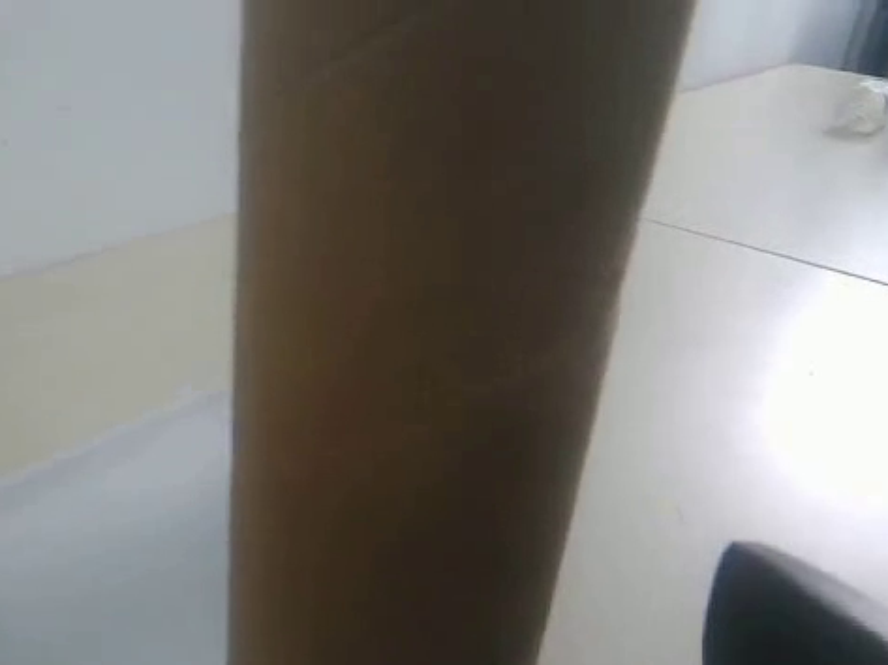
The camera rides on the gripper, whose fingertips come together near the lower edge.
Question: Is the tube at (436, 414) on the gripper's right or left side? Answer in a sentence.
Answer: It's right for the tube at (436, 414).

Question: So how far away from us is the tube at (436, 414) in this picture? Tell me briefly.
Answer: 11.0 cm.

